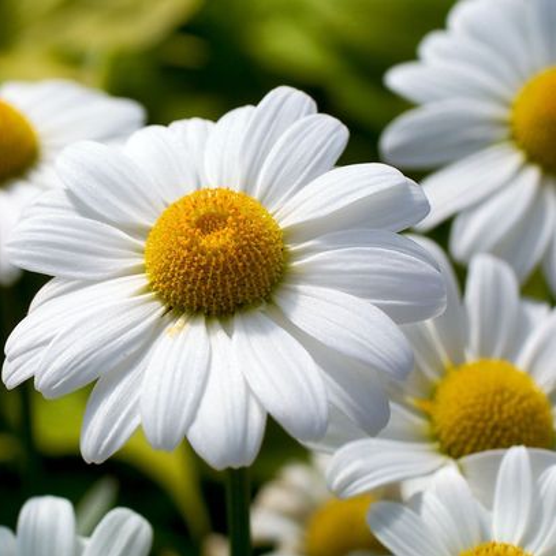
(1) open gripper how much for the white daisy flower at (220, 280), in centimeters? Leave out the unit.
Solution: 4.5
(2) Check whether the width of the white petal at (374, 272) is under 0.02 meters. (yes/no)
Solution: yes
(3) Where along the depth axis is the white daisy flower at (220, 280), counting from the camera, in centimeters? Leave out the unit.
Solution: 20.2
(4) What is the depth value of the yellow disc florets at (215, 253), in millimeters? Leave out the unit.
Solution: 202
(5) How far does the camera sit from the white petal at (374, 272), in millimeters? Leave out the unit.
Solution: 195
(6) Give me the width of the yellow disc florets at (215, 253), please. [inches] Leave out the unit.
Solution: 0.6
